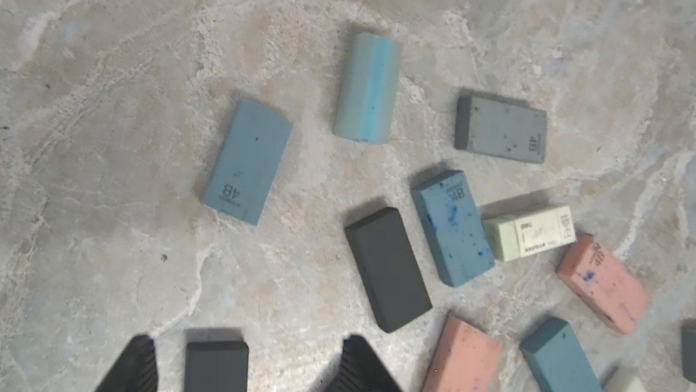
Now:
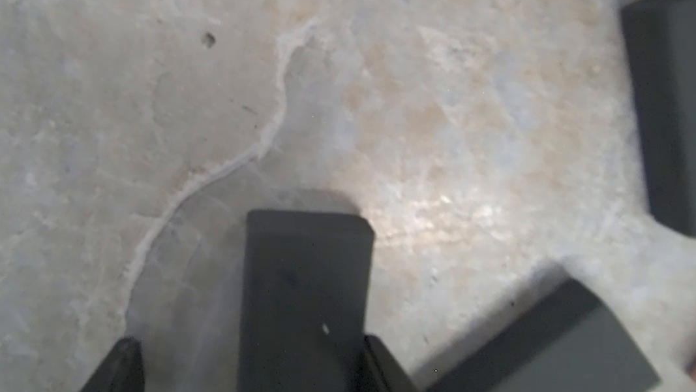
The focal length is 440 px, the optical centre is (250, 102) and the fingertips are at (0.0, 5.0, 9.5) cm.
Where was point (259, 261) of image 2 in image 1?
[191, 369]
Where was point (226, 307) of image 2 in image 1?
out of view
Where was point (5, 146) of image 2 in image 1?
[58, 322]
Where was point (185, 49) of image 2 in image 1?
[153, 263]
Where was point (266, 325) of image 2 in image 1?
out of view
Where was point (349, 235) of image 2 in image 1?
[236, 351]
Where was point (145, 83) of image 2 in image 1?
[133, 281]
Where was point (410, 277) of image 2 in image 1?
[269, 372]
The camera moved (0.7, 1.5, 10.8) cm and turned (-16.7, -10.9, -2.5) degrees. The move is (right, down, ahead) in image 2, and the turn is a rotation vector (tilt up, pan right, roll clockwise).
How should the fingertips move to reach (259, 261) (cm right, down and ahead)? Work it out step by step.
Match in image 1: (191, 369)
Lens distortion: small, but non-square pixels can throw off triangulation
Estimated depth ≈ 8.3 cm
Right of the camera ≈ 0.2 cm
Down from the camera ≈ 2.8 cm
Offset = (right, down, depth) - fingertips = (0.2, 2.8, 8.3) - (0.0, 5.0, 9.5) = (0.2, -2.2, -1.2) cm
Would the fingertips close on that exact spot? no
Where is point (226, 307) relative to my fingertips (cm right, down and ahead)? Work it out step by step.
Match in image 1: out of view, so can't triangulate
Estimated depth ≈ 9.5 cm
Right of the camera ≈ -0.5 cm
Down from the camera ≈ 4.1 cm
Offset = (right, down, depth) - fingertips = (-0.5, 4.1, 9.5) - (0.0, 5.0, 9.5) = (-0.5, -0.9, 0.0) cm
Would the fingertips close on that exact spot? yes
